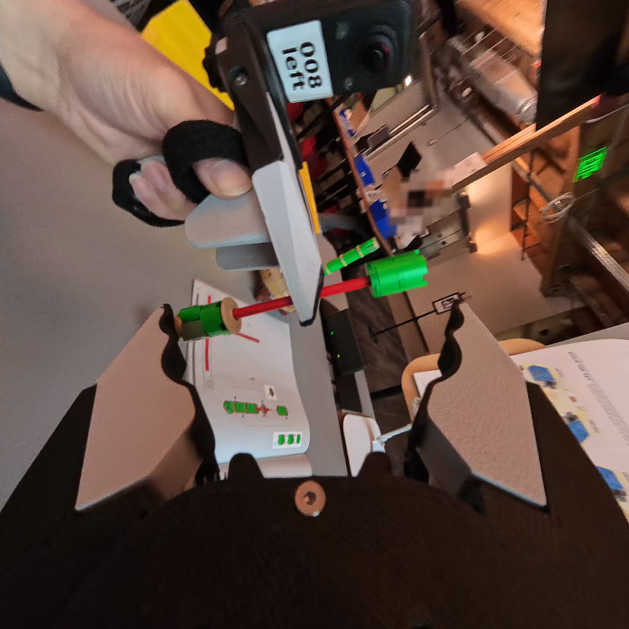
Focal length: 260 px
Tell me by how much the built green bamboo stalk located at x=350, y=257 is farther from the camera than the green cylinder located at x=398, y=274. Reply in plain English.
10.1 inches.

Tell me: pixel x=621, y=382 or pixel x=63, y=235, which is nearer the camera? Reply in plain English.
Pixel x=63, y=235 is the nearer one.

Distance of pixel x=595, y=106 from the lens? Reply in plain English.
Roughly 102.5 inches.

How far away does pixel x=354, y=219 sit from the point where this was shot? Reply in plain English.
108.6 inches or so.

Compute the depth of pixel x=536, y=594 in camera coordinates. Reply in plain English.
1.6 inches, roughly.

